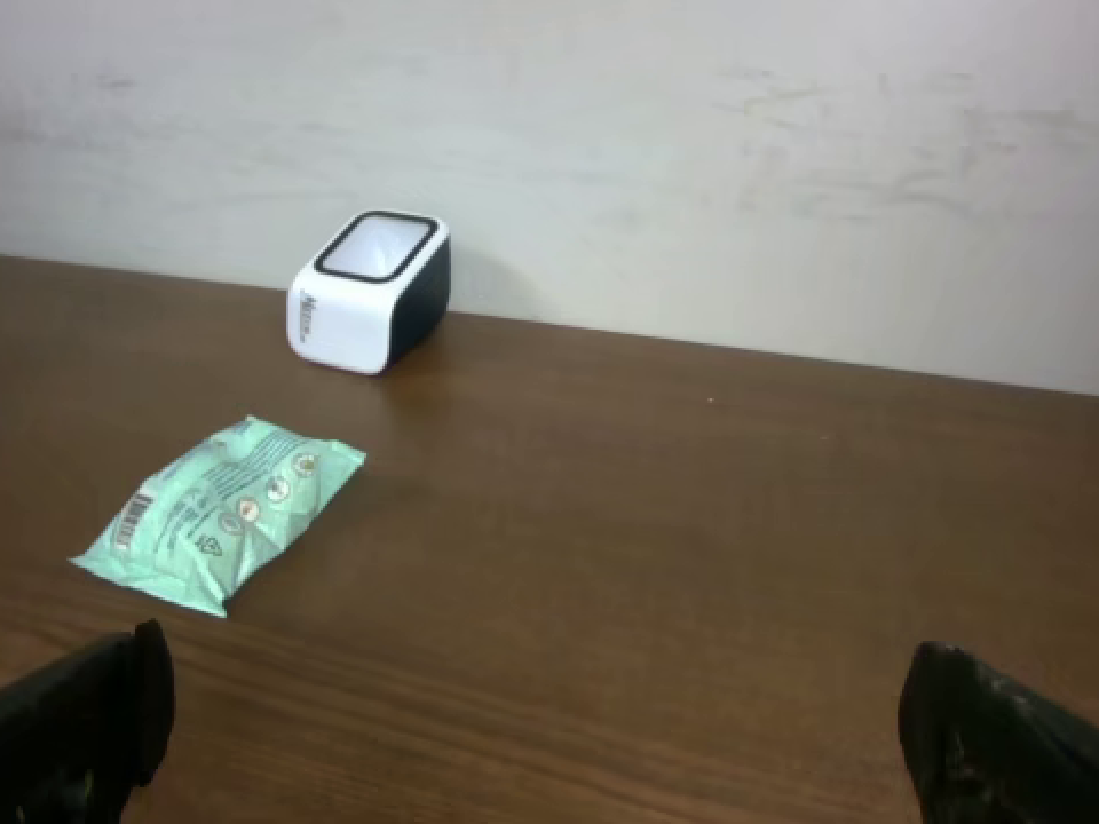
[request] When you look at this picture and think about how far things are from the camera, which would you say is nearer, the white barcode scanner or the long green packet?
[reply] the long green packet
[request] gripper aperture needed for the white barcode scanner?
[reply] 103 mm
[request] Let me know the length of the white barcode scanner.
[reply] 145 mm
